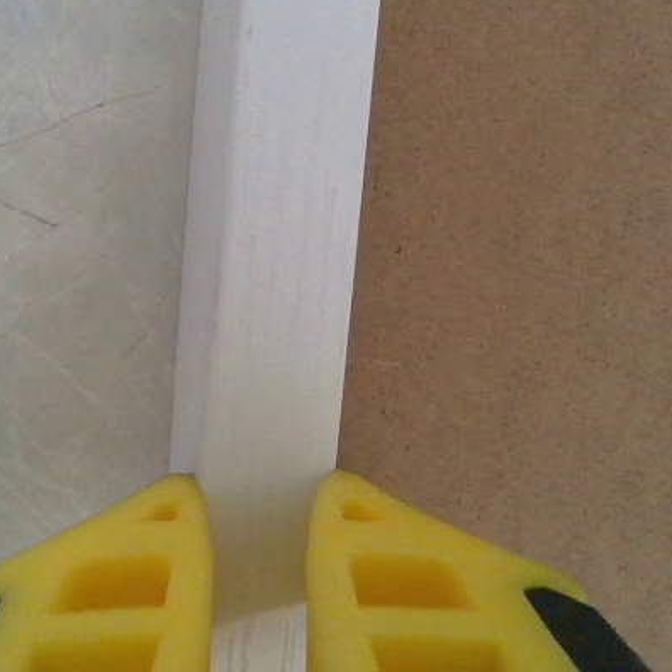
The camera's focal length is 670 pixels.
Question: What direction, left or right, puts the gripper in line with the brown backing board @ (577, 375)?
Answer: right

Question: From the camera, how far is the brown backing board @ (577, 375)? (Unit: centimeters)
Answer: 12.3 centimeters

